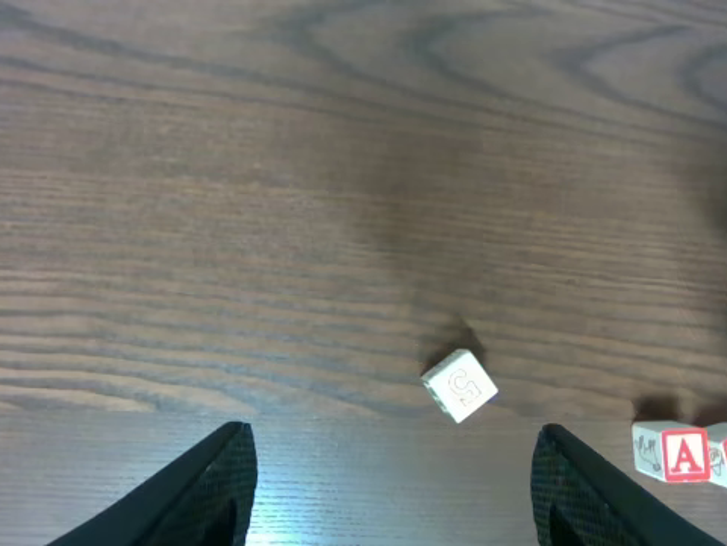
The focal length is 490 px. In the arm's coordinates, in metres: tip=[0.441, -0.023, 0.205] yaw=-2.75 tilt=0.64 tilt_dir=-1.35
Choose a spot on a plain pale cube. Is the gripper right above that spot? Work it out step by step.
Plain pale cube: at (458, 384)
Going straight down, the gripper lands at: (344, 387)
Offset right in the picture ≈ 0.063 m
Offset up in the picture ≈ 0.004 m
Picture right, in the arm's axes = (cos(yaw), sin(yaw)) = (cos(-2.75), sin(-2.75)) = (-0.924, -0.382)
Picture up, in the arm's axes = (-sin(yaw), cos(yaw)) = (0.382, -0.924)
Move = offset right × picture right + offset up × picture up = 0.063 × (-0.924, -0.382) + 0.004 × (0.382, -0.924) = (-0.057, -0.028) m
Target = tip + move = (0.441, -0.023) + (-0.057, -0.028) = (0.384, -0.051) m
Length of the move = √((-0.057)² + (-0.028)²) = 0.064 m
Lined up (within 0.02 m)? 0.064 ≥ 0.02, so no
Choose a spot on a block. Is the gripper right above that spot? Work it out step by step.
Block: at (670, 445)
Going straight down, the gripper lands at: (344, 387)
Offset right in the picture ≈ 0.193 m
Offset up in the picture ≈ -0.031 m
Picture right, in the arm's axes = (cos(yaw), sin(yaw)) = (cos(-2.75), sin(-2.75)) = (-0.924, -0.382)
Picture up, in the arm's axes = (-sin(yaw), cos(yaw)) = (0.382, -0.924)
Move = offset right × picture right + offset up × picture up = 0.193 × (-0.924, -0.382) + (-0.031) × (0.382, -0.924) = (-0.190, -0.045) m
Target = tip + move = (0.441, -0.023) + (-0.190, -0.045) = (0.251, -0.068) m
Length of the move = √((-0.190)² + (-0.045)²) = 0.195 m
Lined up (within 0.02 m)? 0.195 ≥ 0.02, so no
